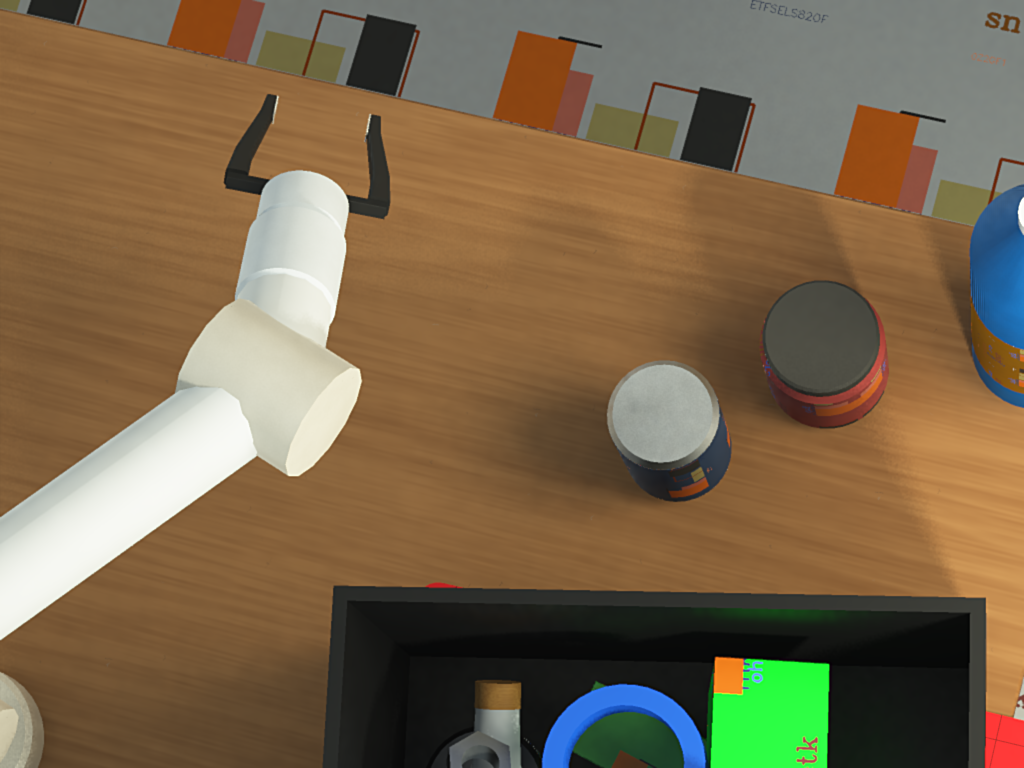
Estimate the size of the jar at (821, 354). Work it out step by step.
Physical size ≈ 8.2 cm
Opposite edges: (763, 366), (885, 342)
Size in the image = √((885 - 763)² + (366 - 342)²) = 124 px
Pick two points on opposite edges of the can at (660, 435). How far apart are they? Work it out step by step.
Physical size ≈ 7.1 cm
Opposite edges: (621, 455), (719, 406)
Size in the image = √((719 - 621)² + (455 - 406)²) = 110 px
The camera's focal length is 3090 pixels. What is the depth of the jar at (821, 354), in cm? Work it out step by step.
Distance from the camera = focal length × physical size / size in the image = 3090 × 8.2 / 124 = 204.3 cm
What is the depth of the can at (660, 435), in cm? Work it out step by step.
Distance from the camera = focal length × physical size / size in the image = 3090 × 7.1 / 110 = 199.4 cm
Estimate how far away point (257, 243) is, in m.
1.96
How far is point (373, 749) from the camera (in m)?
2.00
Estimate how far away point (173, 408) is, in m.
1.88
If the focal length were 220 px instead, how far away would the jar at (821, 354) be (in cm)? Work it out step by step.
Distance from the camera = focal length × physical size / size in the image = 220 × 8.2 / 124 = 14.5 cm
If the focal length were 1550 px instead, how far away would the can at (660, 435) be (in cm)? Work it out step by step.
Distance from the camera = focal length × physical size / size in the image = 1550 × 7.1 / 110 = 100.0 cm
